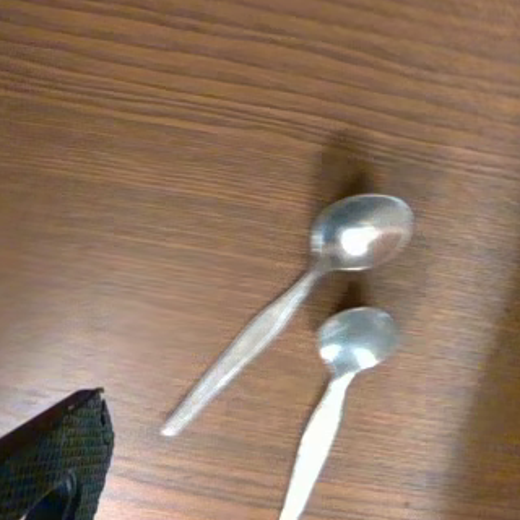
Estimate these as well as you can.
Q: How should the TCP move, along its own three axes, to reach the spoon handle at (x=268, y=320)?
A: 21 millimetres to the left, 50 millimetres down, 98 millimetres forward
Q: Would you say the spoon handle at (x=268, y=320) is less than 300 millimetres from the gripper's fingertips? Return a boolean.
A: True
